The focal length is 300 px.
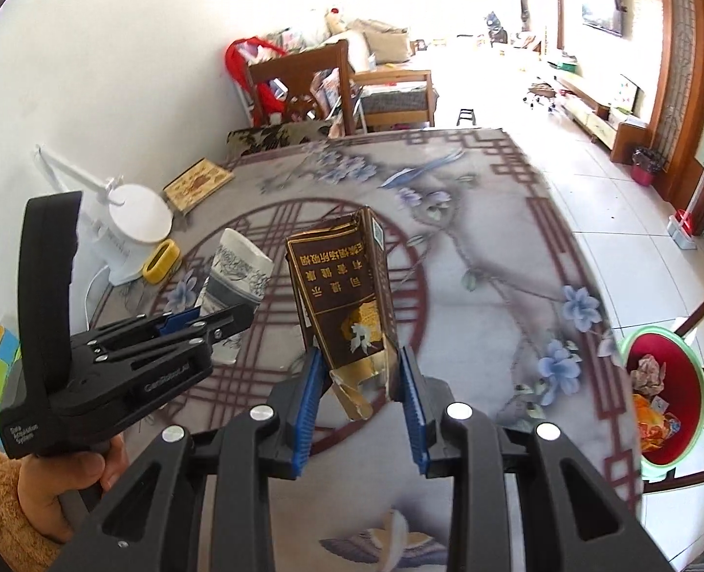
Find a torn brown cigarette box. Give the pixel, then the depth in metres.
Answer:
(345, 305), 0.128 metres

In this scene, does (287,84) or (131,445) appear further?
(287,84)

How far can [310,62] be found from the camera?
806 mm

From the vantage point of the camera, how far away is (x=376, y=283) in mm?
127

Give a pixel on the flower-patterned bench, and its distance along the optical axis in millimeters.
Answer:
[485, 286], 338 millimeters

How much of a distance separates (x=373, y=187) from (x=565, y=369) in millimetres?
405

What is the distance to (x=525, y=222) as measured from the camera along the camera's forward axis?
1.266 ft

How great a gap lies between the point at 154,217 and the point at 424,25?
5131mm

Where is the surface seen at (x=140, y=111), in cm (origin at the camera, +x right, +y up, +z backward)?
(-58.2, 46.8, -56.1)

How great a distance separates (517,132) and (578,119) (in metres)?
0.833

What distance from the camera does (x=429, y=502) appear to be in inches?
8.35

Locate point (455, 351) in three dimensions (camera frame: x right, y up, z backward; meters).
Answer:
(0.108, -0.069, -0.298)

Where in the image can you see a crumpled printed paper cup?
[237,276]

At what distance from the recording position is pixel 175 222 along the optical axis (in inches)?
23.10

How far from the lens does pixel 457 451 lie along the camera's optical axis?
2.60 inches

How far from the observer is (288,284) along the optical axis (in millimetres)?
402

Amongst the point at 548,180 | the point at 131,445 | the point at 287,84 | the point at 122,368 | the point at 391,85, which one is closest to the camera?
the point at 122,368

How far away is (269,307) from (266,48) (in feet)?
4.160

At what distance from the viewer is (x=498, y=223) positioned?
0.394 metres

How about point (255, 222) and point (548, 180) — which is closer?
point (255, 222)
